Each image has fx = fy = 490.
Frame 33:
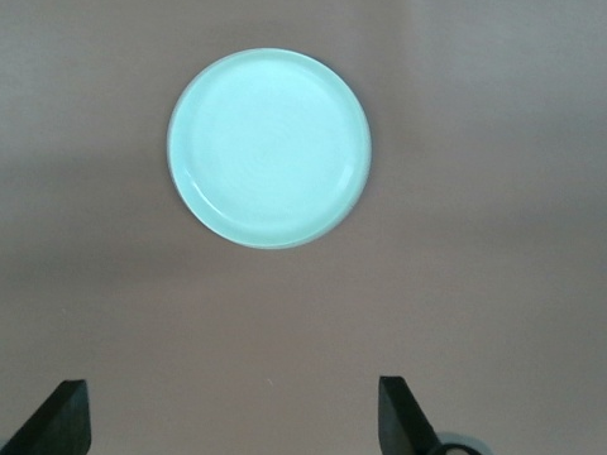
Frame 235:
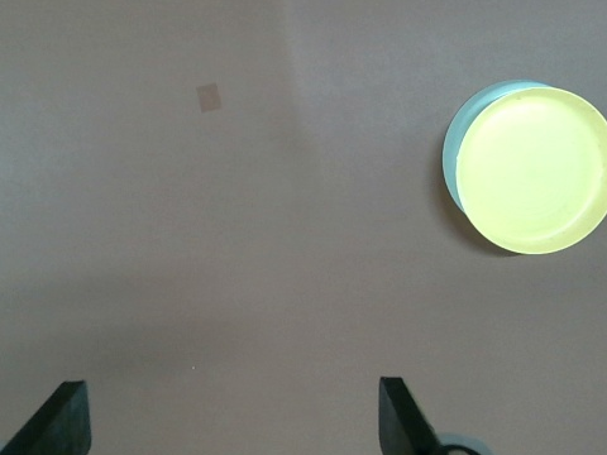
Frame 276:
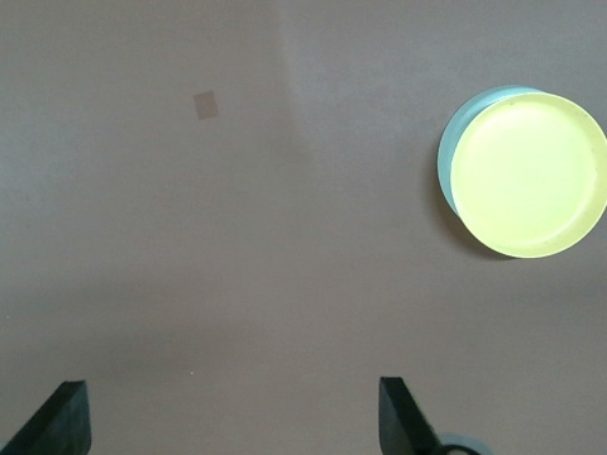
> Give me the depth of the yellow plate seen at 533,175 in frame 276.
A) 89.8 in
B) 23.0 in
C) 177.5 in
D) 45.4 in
B
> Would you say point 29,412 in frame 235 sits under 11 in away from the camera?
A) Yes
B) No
B
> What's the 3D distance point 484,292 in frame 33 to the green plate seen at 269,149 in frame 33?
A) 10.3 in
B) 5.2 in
A
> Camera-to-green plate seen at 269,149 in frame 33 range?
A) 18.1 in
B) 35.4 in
A
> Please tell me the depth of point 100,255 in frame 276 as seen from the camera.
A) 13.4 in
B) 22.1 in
B
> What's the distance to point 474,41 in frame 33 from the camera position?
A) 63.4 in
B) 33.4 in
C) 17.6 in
C
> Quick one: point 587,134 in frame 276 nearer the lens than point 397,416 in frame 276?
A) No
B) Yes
A
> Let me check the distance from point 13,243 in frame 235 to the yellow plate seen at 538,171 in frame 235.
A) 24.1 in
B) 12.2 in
A
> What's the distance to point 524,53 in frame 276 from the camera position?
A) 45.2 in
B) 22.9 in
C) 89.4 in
B
